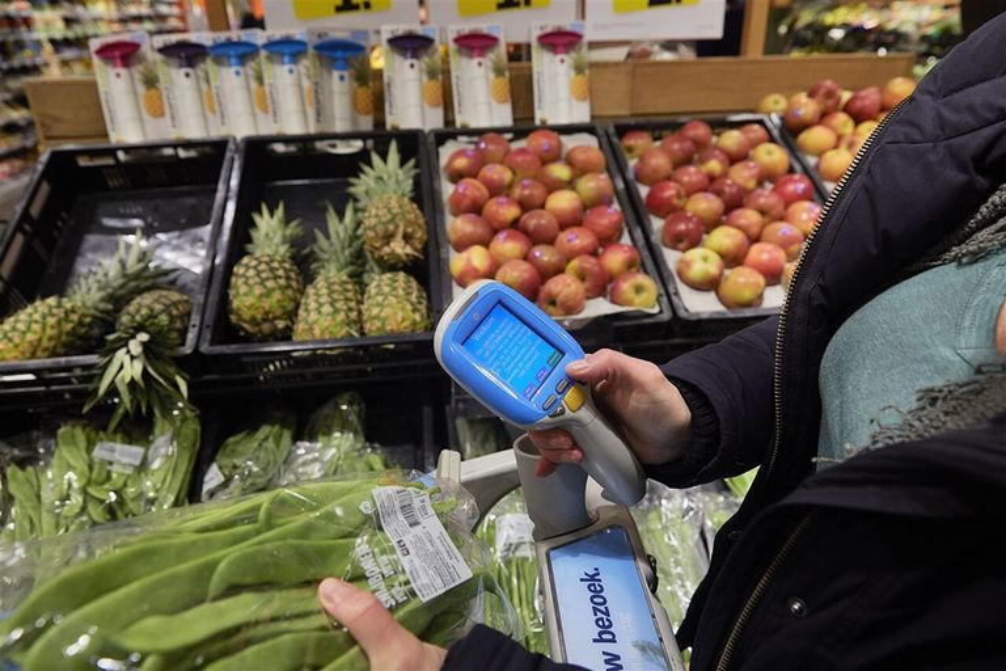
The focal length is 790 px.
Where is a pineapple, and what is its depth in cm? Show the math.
Location: (267, 279)
Edges: (258, 340), (279, 203)
Span in pixels = √((279 - 258)² + (340 - 203)²) = 139 px
Actual span ≈ 25.0 cm
Depth = focal length × actual span / span in pixels = 790 × 25.0 / 139 = 142.1 cm
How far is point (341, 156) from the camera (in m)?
1.747
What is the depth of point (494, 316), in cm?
92.2
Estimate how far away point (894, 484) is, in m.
0.652
